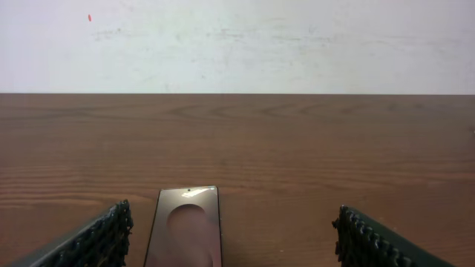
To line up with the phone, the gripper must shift left.
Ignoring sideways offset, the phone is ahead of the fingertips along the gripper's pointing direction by 124 mm.
